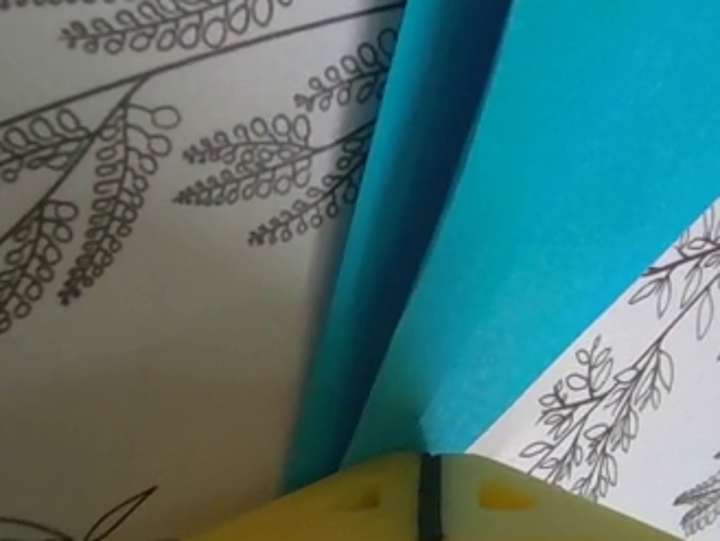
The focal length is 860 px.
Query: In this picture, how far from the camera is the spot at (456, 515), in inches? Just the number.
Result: 3.0
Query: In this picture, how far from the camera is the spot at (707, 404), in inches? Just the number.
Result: 5.0
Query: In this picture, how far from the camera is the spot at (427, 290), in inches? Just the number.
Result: 3.5
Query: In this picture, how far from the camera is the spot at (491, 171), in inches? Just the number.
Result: 3.4
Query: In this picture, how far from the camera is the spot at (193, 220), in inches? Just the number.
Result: 2.9
